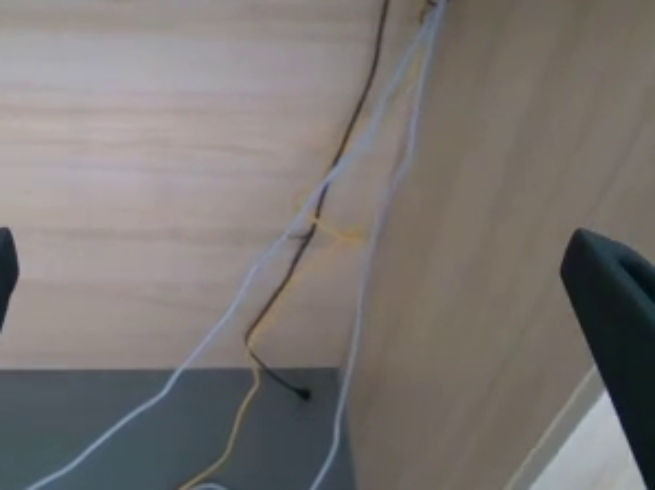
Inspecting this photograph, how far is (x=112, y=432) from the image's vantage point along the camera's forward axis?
108.5 cm

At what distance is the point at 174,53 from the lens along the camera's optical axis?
810mm

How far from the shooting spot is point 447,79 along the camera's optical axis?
78.7cm

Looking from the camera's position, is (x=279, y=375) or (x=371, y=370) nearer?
(x=371, y=370)

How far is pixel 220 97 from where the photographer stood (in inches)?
33.63

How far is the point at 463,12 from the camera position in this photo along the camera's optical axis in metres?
0.75

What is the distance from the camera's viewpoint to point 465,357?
735mm

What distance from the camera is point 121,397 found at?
1.13m

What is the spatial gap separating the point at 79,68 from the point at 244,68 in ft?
0.60

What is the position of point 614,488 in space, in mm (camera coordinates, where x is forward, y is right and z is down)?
(608, 224, 195)

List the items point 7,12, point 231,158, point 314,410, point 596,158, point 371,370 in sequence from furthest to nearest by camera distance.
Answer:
point 314,410, point 371,370, point 231,158, point 7,12, point 596,158

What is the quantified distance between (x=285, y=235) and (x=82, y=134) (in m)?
0.30

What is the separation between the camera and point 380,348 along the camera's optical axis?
3.291ft

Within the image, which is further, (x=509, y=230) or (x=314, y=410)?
(x=314, y=410)

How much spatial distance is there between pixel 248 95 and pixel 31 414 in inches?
23.91

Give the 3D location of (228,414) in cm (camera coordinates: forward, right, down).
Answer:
(113.8, -15.6, 26.8)

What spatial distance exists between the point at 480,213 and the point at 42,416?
74.6 centimetres

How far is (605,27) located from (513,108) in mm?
127

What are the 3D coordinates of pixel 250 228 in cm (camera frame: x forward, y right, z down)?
(99.9, -10.6, -1.9)

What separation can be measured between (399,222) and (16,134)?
473 mm

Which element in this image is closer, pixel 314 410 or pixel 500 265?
pixel 500 265

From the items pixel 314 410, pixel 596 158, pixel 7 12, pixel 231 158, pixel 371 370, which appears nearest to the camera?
pixel 596 158

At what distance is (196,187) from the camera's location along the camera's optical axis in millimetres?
940
